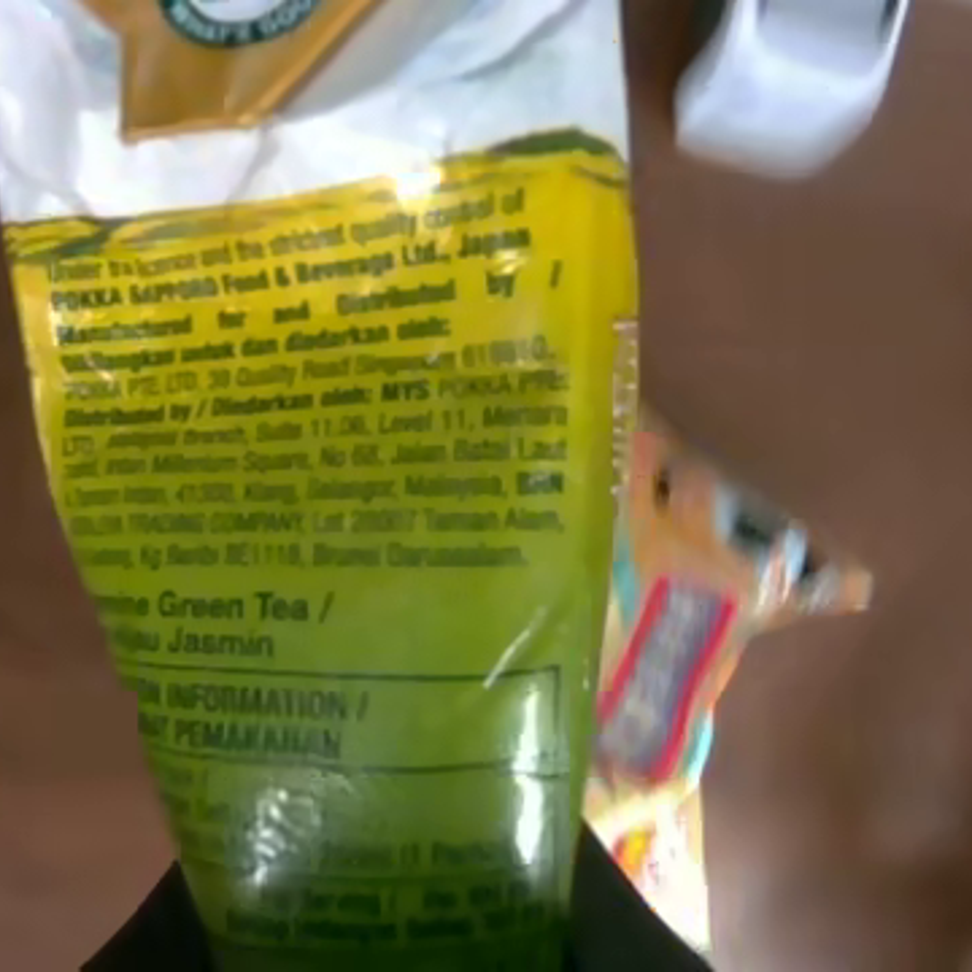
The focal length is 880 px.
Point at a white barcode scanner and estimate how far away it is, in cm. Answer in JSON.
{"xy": [784, 82], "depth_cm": 42.3}
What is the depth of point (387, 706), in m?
0.062
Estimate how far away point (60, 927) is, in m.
0.357
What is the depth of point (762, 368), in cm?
47.1
